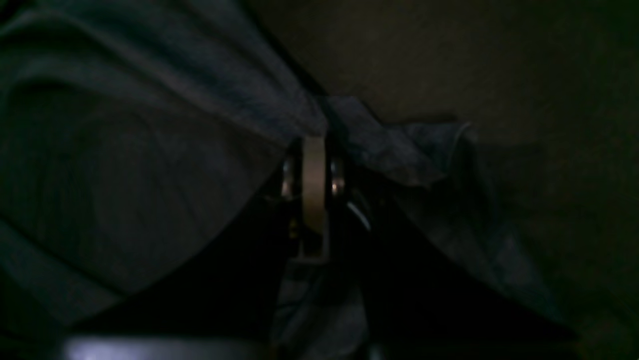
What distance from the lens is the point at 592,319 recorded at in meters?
0.127

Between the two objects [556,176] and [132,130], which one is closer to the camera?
[556,176]

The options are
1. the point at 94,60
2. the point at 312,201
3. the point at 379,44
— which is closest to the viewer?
the point at 312,201

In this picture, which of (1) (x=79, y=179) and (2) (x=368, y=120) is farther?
(1) (x=79, y=179)

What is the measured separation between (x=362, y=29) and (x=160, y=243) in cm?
19.1

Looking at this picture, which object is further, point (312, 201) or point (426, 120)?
point (426, 120)

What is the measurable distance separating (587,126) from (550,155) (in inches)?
0.66

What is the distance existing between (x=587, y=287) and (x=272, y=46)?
189mm

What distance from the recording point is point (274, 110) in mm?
136

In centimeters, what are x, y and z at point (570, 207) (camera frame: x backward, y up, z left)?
(-12.0, -1.2, -11.1)

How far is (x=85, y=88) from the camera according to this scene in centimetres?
18.3

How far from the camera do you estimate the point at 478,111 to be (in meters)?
0.122

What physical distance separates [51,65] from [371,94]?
0.220 metres

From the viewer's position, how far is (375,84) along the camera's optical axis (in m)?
0.131

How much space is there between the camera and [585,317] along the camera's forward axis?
0.128m

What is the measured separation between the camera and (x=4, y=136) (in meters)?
0.223

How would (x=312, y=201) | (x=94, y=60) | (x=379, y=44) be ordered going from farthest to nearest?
(x=94, y=60), (x=379, y=44), (x=312, y=201)

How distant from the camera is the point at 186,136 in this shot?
0.557 ft

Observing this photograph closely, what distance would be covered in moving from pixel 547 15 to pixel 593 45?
0.021 metres

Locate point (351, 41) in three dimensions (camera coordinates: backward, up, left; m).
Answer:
(-0.130, 0.066, -0.015)

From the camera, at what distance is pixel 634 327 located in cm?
12.3

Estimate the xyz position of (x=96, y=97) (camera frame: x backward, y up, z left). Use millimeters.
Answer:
(-183, 56, 152)

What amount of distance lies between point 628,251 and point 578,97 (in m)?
0.072
